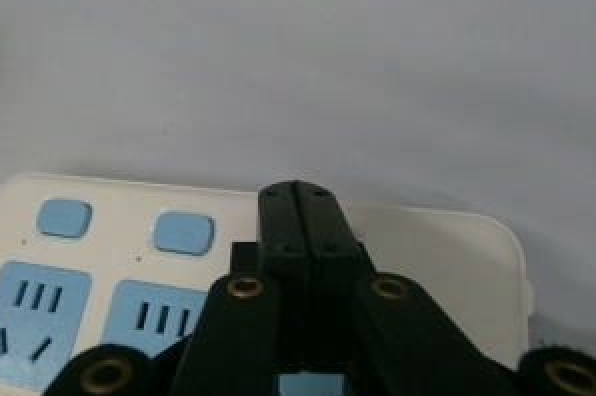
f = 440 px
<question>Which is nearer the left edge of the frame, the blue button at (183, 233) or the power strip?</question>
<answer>The power strip</answer>
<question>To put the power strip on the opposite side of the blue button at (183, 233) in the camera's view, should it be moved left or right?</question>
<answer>Right</answer>
